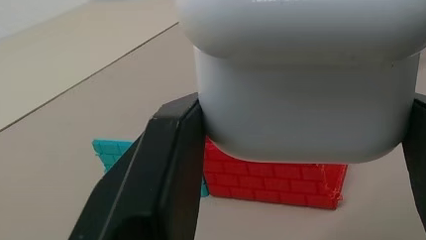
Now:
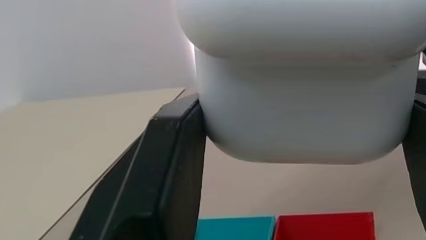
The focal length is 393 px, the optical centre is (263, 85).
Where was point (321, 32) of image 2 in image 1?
moved
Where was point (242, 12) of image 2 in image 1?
moved
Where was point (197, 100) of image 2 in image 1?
on the gripper
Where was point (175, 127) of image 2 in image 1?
on the gripper
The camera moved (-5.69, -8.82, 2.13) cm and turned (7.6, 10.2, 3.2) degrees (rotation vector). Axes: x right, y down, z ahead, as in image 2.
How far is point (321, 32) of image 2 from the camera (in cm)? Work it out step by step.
Match in image 1: it moved, so can't triangulate
Estimated depth ≈ 7.1 cm
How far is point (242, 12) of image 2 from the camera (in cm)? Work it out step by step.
Match in image 1: it moved, so can't triangulate
Estimated depth ≈ 7.0 cm
